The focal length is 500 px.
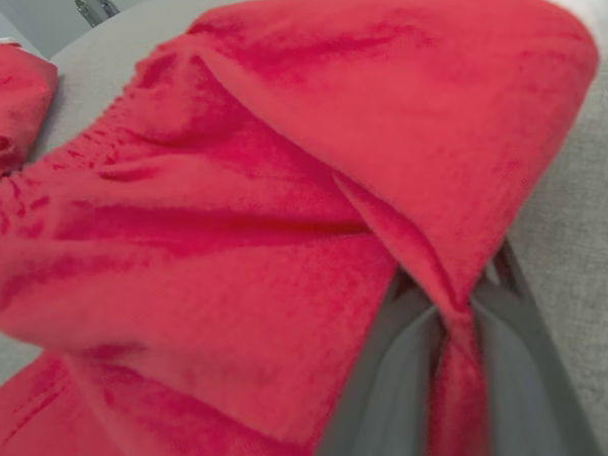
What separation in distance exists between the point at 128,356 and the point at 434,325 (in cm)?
6.5

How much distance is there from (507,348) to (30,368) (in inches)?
5.81

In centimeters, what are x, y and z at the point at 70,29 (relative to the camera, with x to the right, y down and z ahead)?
(-46.9, -41.0, 113.4)

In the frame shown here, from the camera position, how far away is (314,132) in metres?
0.099

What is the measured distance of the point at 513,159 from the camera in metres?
0.083

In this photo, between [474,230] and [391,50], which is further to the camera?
[391,50]

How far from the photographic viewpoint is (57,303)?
12.0 cm

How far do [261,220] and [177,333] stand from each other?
27 mm

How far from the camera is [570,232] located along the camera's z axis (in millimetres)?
118

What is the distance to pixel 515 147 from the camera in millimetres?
84

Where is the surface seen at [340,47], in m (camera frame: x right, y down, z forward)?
(0.008, -0.040, 0.110)

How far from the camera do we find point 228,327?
0.340 feet

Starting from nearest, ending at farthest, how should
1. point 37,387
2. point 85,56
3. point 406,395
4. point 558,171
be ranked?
1. point 406,395
2. point 558,171
3. point 37,387
4. point 85,56

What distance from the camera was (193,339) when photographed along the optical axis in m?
0.103

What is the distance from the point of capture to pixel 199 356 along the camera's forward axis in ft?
0.336

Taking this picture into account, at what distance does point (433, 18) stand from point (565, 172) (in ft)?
0.207

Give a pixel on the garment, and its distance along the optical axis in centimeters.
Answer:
(277, 166), 11.6 centimeters

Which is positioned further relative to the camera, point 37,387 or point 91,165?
point 37,387
